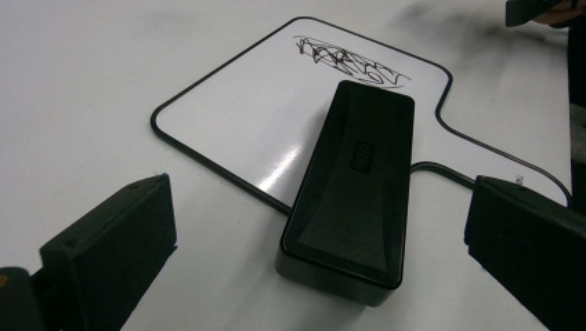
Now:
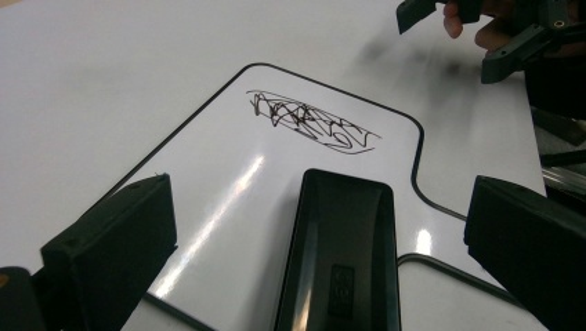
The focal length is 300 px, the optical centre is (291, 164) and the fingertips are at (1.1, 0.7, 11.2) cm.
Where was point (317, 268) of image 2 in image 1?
[343, 140]
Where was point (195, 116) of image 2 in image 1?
[247, 52]
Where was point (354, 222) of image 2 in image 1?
[377, 118]
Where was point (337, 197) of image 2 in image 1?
[365, 101]
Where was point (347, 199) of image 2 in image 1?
[373, 103]
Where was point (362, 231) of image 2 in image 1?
[384, 124]
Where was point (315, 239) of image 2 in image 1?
[343, 124]
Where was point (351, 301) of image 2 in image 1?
[369, 163]
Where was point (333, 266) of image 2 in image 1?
[357, 141]
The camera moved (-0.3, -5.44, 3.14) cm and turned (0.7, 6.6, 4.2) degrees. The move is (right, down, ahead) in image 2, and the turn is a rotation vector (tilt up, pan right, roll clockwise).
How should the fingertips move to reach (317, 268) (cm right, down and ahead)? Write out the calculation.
Match in image 1: (343, 140)
Lens distortion: small
Corrected for the turn = (343, 140) rotated by (-0.7, -6.6, -4.2) degrees = (306, 142)
Shift in y = 142 − 268 = -126 px
Pixels from centre = 142 − 164 = -22 px
Depth = (focal length × move down − pixels from centre × move ahead) ÷ shift = (300 × (-5.44) − (-22) × 3.14) ÷ (-126) = (-1632 − (-69.08)) ÷ (-126) = -1562.92 ÷ (-126) = 12.4 cm
Right of the camera = (x − centre x) × depth ÷ focal length = (317 − 291) × 12.4 ÷ 300 = 1.1 cm
Down from the camera = (y − centre y) × depth ÷ focal length = (268 − 164) × 12.4 ÷ 300 = 4.3 cm
From the fingertips = (right, down, depth) − fingertips = (1.1, 4.3, 12.4) − (1.1, 0.7, 11.2) = (0.0, 3.6, 1.2) cm
Between the fingers? no
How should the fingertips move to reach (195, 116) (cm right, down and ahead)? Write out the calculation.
Match in image 1: (247, 52)
Lens distortion: small
Corrected for the turn = (247, 52) rotated by (-0.7, -6.6, -4.2) degrees = (203, 58)
Shift in y = 58 − 116 = -58 px
Pixels from centre = 58 − 164 = -106 px
Depth = (focal length × move down − pixels from centre × move ahead) ÷ shift = (300 × (-5.44) − (-106) × 3.14) ÷ (-58) = (-1632 − (-332.84)) ÷ (-58) = -1299.16 ÷ (-58) = 22.4 cm
Right of the camera = (x − centre x) × depth ÷ focal length = (195 − 291) × 22.4 ÷ 300 = -7.2 cm
Down from the camera = (y − centre y) × depth ÷ focal length = (116 − 164) × 22.4 ÷ 300 = -3.6 cm
From the fingertips = (right, down, depth) − fingertips = (-7.2, -3.6, 22.4) − (1.1, 0.7, 11.2) = (-8.3, -4.3, 11.2) cm
Between the fingers? no
